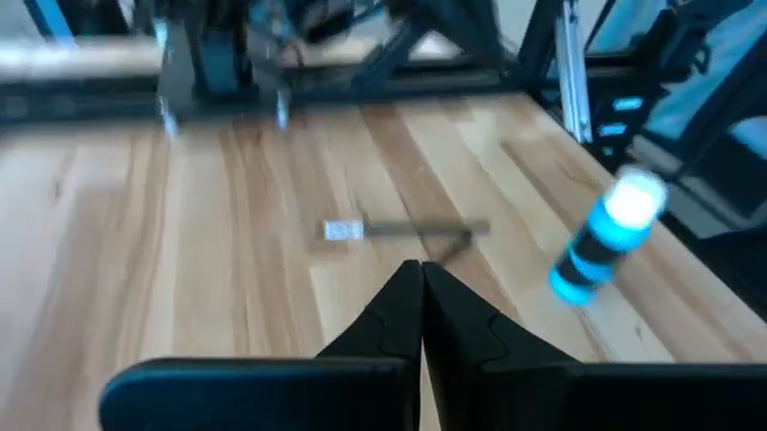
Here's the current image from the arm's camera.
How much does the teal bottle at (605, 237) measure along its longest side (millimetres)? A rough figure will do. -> about 104 mm
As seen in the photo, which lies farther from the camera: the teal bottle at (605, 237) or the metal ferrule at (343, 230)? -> the metal ferrule
